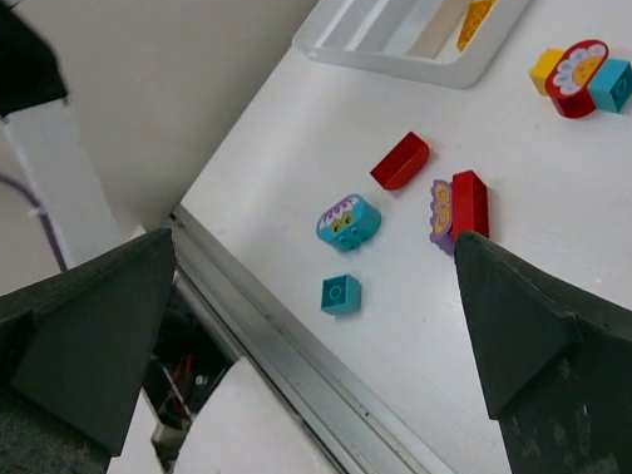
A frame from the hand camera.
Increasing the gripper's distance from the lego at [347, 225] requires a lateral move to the left.
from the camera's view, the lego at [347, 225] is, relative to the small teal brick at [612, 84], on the left.
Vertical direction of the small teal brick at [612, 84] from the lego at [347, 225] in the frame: up
